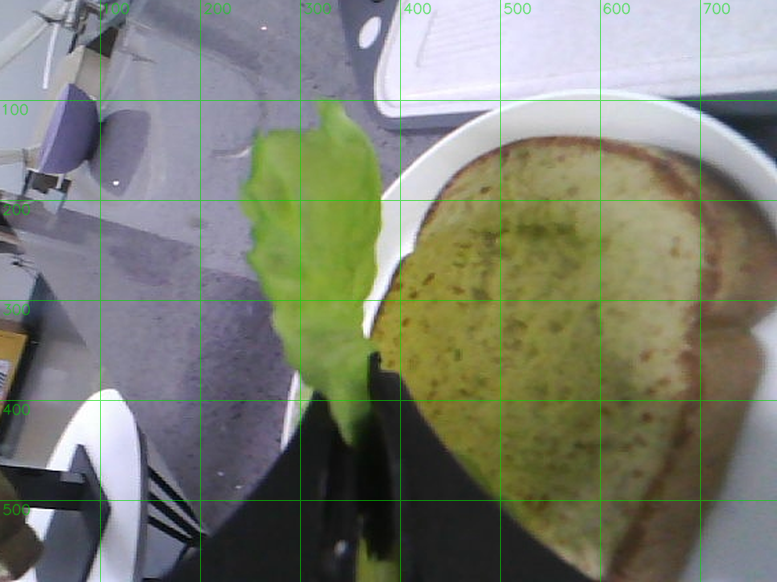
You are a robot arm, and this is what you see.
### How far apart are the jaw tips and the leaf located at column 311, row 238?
Roughly 3.7 cm.

